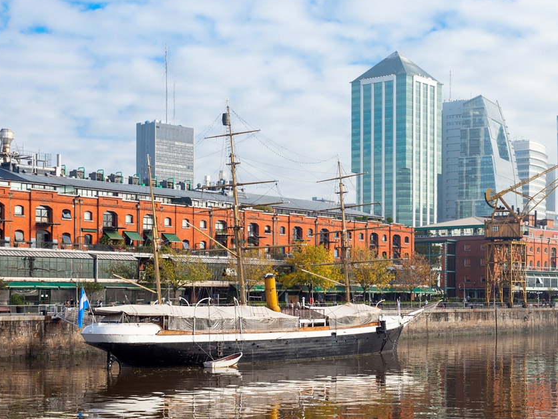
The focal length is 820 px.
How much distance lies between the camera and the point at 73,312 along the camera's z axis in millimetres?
62658

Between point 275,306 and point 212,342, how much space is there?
1180cm

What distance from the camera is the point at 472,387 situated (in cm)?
4725

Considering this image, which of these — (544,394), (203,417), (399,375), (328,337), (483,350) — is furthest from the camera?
(483,350)

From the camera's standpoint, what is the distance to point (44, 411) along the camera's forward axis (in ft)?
123

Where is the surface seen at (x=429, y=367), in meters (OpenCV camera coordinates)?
(10.99, 11.55, 59.67)

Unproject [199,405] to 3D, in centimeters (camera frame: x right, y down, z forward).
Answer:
(-385, 953, 4000)

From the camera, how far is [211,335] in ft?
188

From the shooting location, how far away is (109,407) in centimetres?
3903

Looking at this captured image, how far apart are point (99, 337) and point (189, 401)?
15027mm

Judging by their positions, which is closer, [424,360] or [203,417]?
[203,417]

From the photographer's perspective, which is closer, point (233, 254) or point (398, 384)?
point (398, 384)

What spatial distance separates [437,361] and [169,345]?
22.3m

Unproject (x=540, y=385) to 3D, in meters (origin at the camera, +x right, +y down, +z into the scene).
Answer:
(15.60, 10.52, 48.62)

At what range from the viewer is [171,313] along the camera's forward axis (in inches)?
2221

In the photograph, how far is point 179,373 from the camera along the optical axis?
5400 centimetres

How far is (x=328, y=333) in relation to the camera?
65.2 metres

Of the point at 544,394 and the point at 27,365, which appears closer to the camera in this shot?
the point at 544,394

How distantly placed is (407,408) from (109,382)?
1930 cm

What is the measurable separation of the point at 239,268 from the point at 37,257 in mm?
21530

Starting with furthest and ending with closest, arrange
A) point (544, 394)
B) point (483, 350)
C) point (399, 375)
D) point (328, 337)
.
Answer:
point (483, 350)
point (328, 337)
point (399, 375)
point (544, 394)

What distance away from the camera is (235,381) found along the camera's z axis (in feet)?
164

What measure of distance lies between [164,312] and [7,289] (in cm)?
2692
